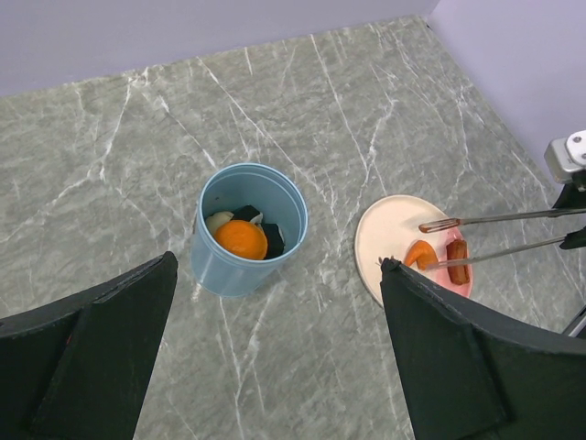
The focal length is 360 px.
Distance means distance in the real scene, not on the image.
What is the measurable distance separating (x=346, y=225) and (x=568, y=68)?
1.872 ft

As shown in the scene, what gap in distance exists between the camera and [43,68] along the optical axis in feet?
1.538

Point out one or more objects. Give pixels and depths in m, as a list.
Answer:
- orange round [241, 238]: 0.379 m

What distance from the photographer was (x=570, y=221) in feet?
2.380

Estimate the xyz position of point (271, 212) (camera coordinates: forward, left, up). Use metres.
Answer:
(0.417, 0.024, 0.012)

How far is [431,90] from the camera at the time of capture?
74.8cm

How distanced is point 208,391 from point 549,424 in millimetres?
413

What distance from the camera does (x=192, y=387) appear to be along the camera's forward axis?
40.7 cm

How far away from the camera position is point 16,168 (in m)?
0.438

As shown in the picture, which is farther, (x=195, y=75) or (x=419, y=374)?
(x=195, y=75)

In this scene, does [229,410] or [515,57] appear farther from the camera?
[515,57]

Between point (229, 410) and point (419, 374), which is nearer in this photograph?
point (419, 374)

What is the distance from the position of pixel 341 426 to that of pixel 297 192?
298 mm

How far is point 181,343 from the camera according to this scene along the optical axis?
42.1 centimetres

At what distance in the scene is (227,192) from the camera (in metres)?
0.403

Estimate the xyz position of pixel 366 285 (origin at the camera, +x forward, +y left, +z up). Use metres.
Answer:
(0.515, -0.108, -0.091)

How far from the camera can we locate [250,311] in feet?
1.509

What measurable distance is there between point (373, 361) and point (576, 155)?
1.092 ft
